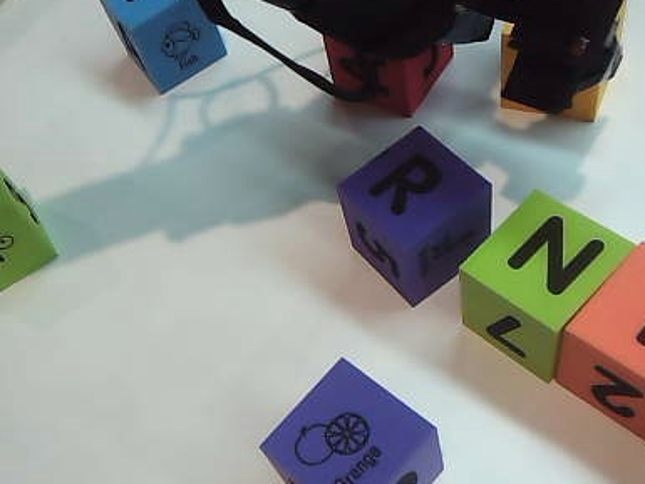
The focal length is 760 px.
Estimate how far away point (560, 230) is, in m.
0.326
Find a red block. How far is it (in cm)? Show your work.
Position in the image: (401, 81)
Endpoints: (333, 73), (436, 80)
Size in the image = sqrt((436 - 333)^2 + (80 - 73)^2) = 103 px
True size: about 5.9 cm
Depth = focal length * true size / size in the image = 760 * 5.9 / 103 = 43.5 cm
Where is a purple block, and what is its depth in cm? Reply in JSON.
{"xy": [356, 451], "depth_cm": 30.1}
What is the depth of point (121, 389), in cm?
39.8
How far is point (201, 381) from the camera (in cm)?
38.9
